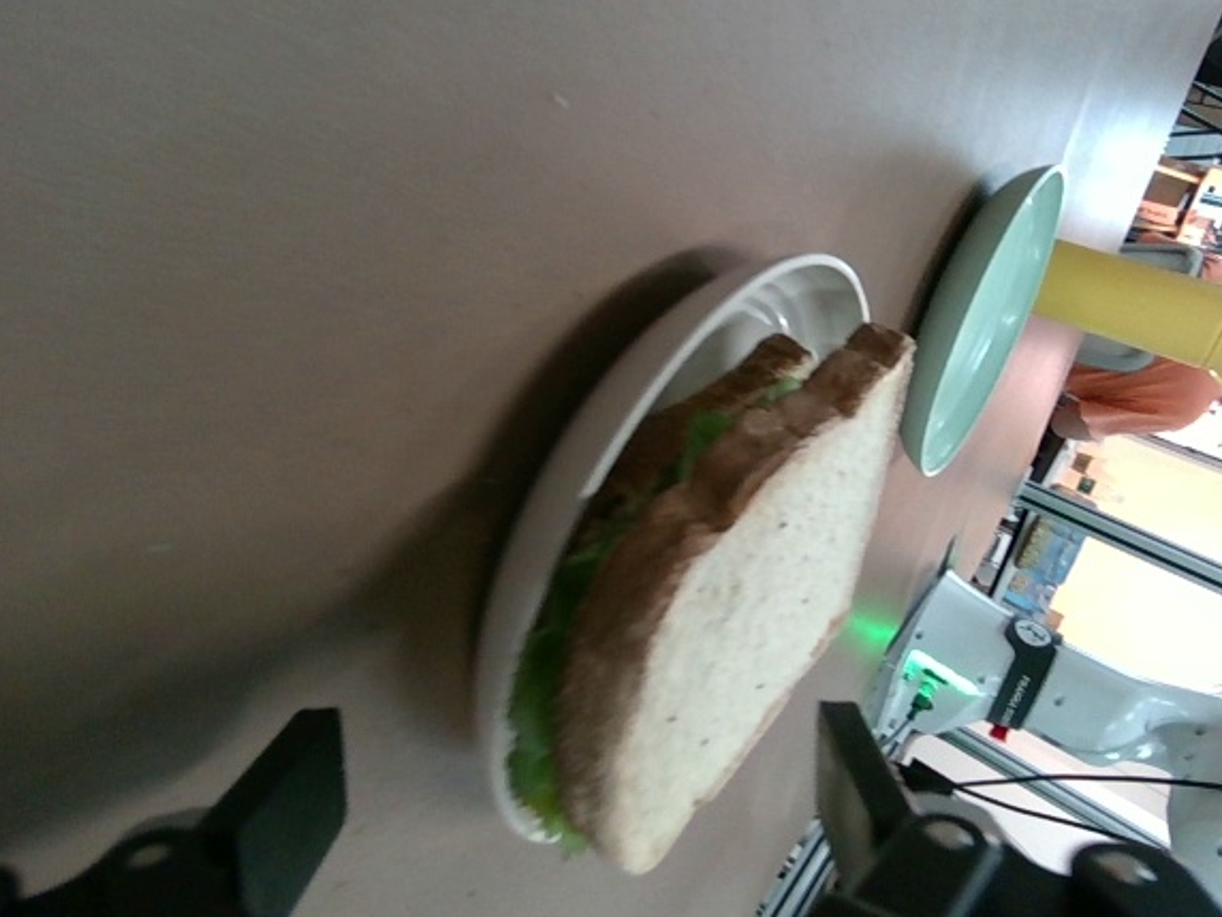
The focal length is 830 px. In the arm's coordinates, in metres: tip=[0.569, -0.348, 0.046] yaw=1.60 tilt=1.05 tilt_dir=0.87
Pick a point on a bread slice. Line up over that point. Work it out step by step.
Bread slice: pixel (718, 601)
Where the gripper would land: (404, 595)
Offset right in the image ≈ 0.045 m
Offset up in the image ≈ -0.006 m
Image right, in the arm's axes = (cos(yaw), sin(yaw)) = (cos(1.60), sin(1.60)) = (-0.029, 1.000)
Image up, in the arm's axes = (-sin(yaw), cos(yaw)) = (-1.000, -0.029)
Move = offset right * image right + offset up * image up = 0.045 * (-0.029, 1.000) + (-0.006) * (-1.000, -0.029) = (0.005, 0.045) m
New position = tip + move = (0.569, -0.348) + (0.005, 0.045) = (0.574, -0.303) m
Length of the move = sqrt(0.005^2 + 0.045^2) = 0.045 m
Lined up before the move (within 0.02 m)? 0.045 >= 0.02, so no
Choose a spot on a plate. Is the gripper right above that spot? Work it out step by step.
Plate: pixel (945, 355)
Where the gripper would land: (404, 595)
Offset right in the image ≈ 0.312 m
Offset up in the image ≈ -0.106 m (measured in the arm's xy plane; from this camera angle, the point appears above the landing spot)
Image right, in the arm's axes = (cos(yaw), sin(yaw)) = (cos(1.60), sin(1.60)) = (-0.029, 1.000)
Image up, in the arm's axes = (-sin(yaw), cos(yaw)) = (-1.000, -0.029)
Move = offset right * image right + offset up * image up = 0.312 * (-0.029, 1.000) + (-0.106) * (-1.000, -0.029) = (0.097, 0.315) m
New position = tip + move = (0.569, -0.348) + (0.097, 0.315) = (0.666, -0.033) m
Length of the move = sqrt(0.097^2 + 0.315^2) = 0.330 m
Lined up (within 0.02 m)? 0.330 >= 0.02, so no
